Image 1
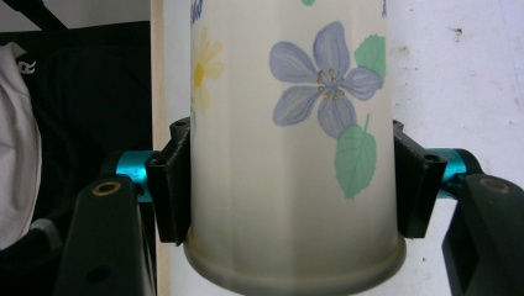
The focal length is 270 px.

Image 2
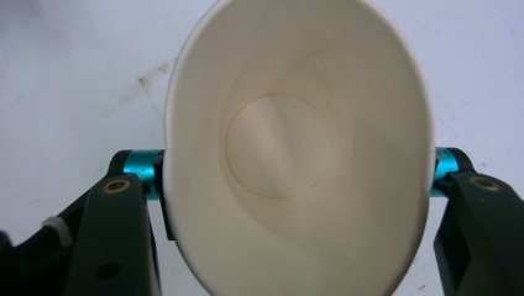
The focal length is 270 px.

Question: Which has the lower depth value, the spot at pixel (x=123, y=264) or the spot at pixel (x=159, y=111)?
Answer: the spot at pixel (x=123, y=264)

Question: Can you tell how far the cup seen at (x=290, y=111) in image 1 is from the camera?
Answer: about 5.9 centimetres

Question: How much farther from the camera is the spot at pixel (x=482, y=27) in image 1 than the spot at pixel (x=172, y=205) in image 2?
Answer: 16.2 centimetres

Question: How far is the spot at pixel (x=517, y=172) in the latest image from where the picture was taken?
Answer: about 17.1 centimetres

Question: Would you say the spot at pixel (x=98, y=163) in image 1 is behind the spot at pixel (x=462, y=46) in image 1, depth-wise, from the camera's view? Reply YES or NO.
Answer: YES

